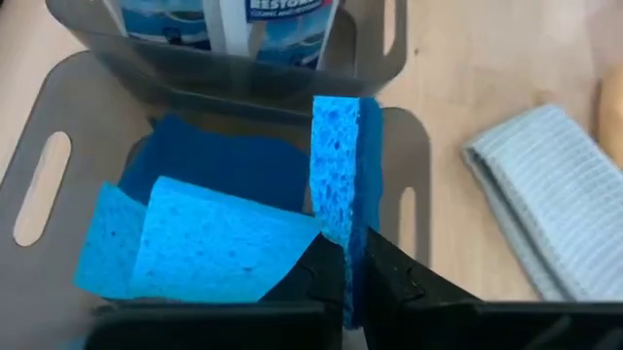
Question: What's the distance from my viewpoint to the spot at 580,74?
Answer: About 32.3 cm

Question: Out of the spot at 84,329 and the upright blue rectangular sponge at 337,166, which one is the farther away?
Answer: The spot at 84,329

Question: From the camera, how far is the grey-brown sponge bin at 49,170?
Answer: About 16.4 cm

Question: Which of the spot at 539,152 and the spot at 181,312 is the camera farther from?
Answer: The spot at 539,152

